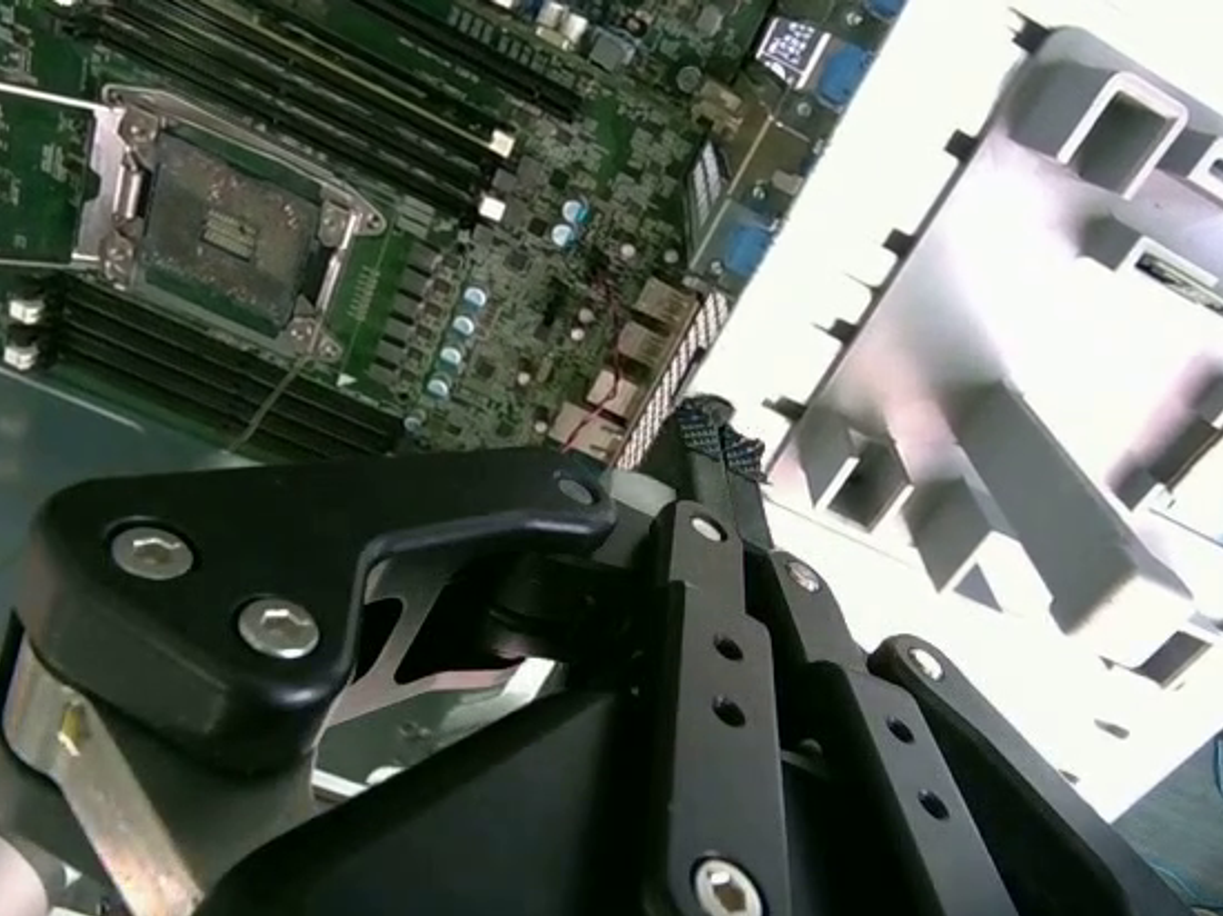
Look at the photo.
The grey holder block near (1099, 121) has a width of 5 cm.
